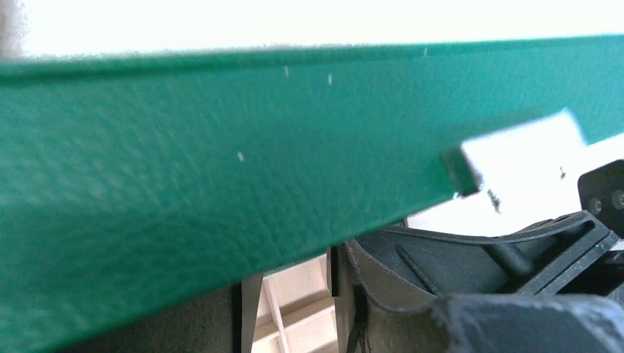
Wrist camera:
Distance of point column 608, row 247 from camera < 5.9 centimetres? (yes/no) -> no
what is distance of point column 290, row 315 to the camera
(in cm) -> around 22.3 centimetres
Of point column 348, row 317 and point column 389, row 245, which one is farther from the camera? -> point column 389, row 245
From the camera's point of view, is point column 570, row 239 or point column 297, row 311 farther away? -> point column 297, row 311
